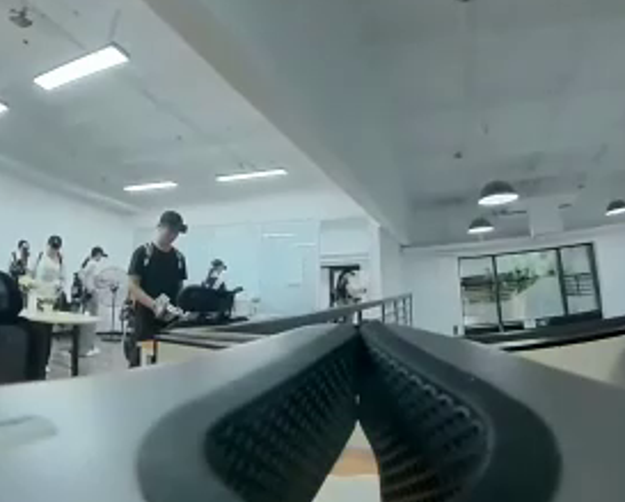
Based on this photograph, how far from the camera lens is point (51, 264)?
12.718 ft

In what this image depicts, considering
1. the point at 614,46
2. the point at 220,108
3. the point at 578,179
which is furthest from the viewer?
the point at 578,179

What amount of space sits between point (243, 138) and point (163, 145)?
1.595 metres

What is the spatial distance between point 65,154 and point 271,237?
4.185m

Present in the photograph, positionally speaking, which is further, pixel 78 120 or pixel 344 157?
pixel 78 120

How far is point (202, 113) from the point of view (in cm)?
494.2

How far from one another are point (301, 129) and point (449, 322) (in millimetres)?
5606

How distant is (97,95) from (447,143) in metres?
5.509

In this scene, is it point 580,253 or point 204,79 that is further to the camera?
point 580,253

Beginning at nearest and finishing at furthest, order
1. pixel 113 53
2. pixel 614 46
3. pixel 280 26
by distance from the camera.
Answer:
pixel 280 26
pixel 113 53
pixel 614 46

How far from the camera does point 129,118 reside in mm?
5011

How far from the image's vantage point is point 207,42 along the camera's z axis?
1.309 m

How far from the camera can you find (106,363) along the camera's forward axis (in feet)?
16.210

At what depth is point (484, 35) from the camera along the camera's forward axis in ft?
9.173

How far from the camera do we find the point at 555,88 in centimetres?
351.3

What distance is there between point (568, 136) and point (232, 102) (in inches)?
219.35

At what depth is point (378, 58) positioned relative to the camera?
3349 mm

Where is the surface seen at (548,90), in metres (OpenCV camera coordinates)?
(3.114, -1.980, 3.580)

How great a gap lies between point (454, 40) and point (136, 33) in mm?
3492

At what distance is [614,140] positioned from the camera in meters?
4.674

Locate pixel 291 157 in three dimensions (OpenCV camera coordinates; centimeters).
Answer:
(-40.3, -170.1, 622.2)

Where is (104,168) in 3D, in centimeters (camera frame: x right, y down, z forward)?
(-428.6, -147.3, 653.8)

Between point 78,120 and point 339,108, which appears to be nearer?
point 339,108
